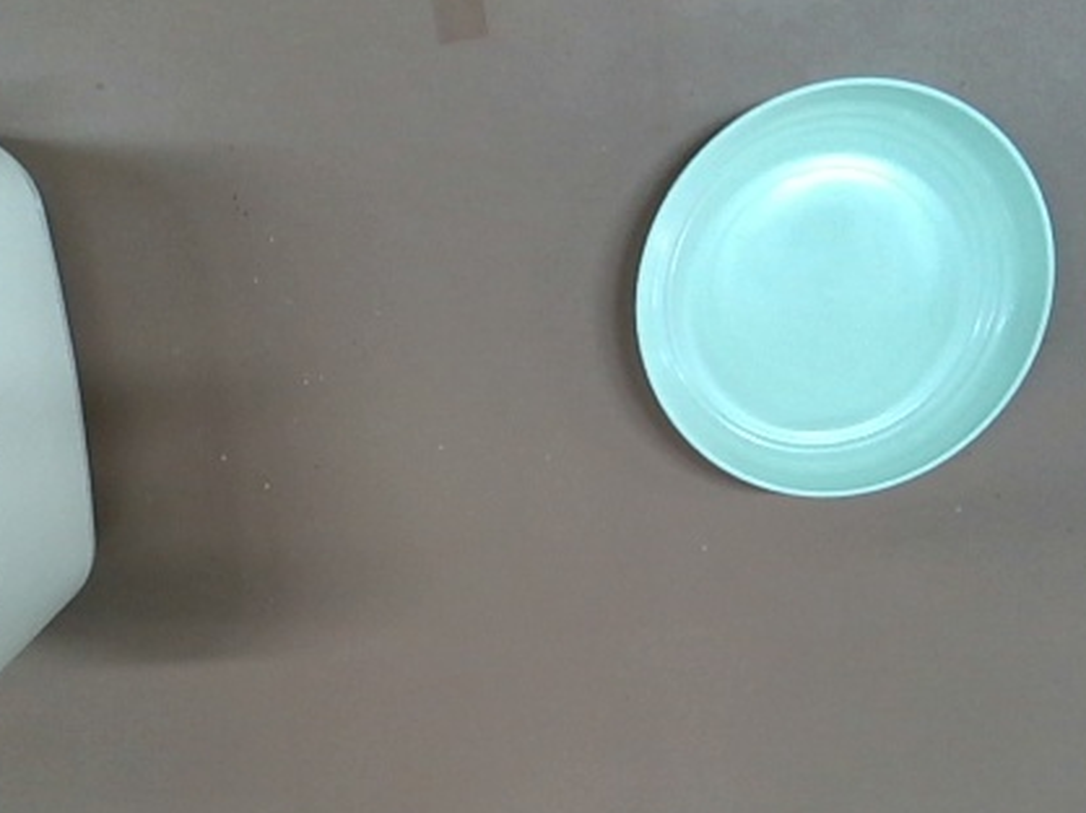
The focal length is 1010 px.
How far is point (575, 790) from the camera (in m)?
0.581
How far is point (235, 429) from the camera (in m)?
0.528
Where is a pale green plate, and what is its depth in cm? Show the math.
Pixel: (848, 274)
Edge pixels: (845, 81), (845, 494)
Apparent span = 494 − 81 = 413 px
Actual span ≈ 19.8 cm
Distance = focal length × actual span / apparent span = 1010 × 19.8 / 413 = 48.4 cm
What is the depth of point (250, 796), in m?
0.588
